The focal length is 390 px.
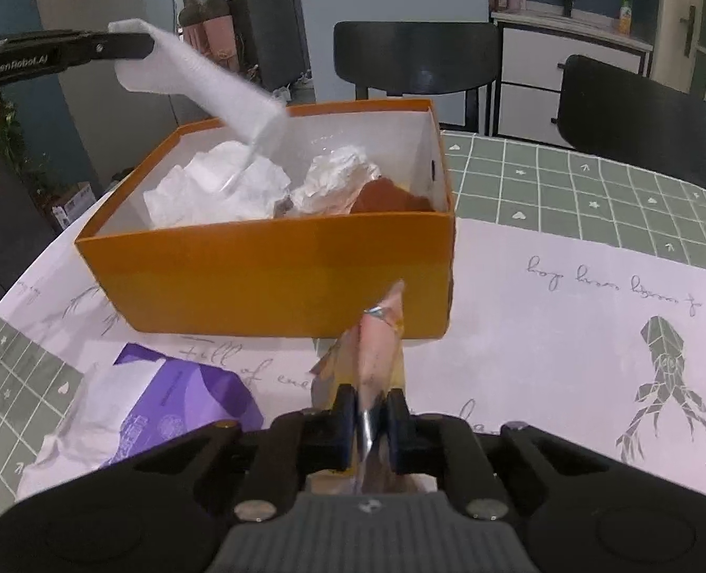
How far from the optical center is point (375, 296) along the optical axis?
0.887 ft

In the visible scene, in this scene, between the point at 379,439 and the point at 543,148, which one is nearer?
the point at 379,439

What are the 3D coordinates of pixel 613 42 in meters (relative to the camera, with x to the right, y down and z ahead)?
(1.160, -1.137, 1.244)

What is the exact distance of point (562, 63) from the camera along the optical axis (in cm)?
143.3

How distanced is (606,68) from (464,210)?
1.363ft

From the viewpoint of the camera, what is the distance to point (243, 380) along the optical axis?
0.955 ft

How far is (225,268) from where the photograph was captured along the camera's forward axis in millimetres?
264

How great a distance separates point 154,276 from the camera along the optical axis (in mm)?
279

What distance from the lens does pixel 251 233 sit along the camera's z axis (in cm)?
24.0

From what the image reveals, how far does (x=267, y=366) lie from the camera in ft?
0.981

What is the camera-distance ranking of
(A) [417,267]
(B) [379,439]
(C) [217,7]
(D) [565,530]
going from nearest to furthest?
(D) [565,530] → (B) [379,439] → (A) [417,267] → (C) [217,7]

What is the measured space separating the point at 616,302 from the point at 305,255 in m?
0.273

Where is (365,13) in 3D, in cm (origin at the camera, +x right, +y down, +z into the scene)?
(4.3, -131.0, 156.2)

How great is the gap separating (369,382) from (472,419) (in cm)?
16.0

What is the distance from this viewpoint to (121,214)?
0.322 meters

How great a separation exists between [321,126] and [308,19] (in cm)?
176.4

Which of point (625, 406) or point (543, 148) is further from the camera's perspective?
point (543, 148)
